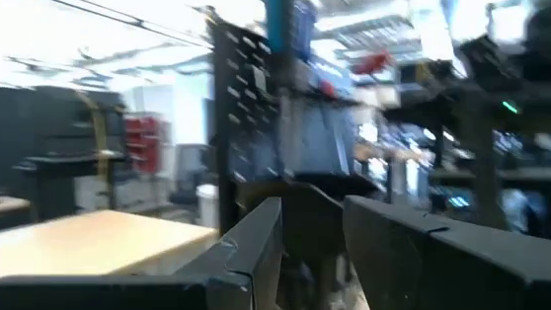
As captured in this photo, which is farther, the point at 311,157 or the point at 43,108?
the point at 43,108

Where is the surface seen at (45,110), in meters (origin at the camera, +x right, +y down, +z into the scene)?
(-1.684, -0.330, 2.402)

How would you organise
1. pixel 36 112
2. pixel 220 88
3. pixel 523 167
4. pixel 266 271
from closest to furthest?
1. pixel 266 271
2. pixel 220 88
3. pixel 523 167
4. pixel 36 112

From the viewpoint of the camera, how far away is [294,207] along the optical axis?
247 millimetres

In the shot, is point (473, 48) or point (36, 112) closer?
point (473, 48)

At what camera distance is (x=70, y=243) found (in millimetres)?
1110

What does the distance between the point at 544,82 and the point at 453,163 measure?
89.8 cm

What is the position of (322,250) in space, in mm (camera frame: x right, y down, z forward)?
(35, 71, 237)

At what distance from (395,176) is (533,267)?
2.746 meters

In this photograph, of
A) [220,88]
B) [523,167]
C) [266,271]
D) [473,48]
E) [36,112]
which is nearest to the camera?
[266,271]

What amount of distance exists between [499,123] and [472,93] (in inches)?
1.75

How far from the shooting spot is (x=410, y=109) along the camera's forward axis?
38.4 centimetres

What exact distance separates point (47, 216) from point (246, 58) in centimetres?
284.4

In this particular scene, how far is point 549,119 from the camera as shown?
32.2cm

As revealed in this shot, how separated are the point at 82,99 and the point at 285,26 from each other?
270.1 centimetres

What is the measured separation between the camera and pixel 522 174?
39.63 inches

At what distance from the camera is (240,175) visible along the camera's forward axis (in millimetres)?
310

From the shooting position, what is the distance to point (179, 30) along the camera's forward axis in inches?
160.84

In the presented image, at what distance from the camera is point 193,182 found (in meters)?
3.922

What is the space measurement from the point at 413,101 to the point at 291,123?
151 millimetres

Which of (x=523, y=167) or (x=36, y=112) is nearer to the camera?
(x=523, y=167)

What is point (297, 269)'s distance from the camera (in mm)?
302

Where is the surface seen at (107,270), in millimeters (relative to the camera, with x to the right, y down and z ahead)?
(-459, 314, 886)
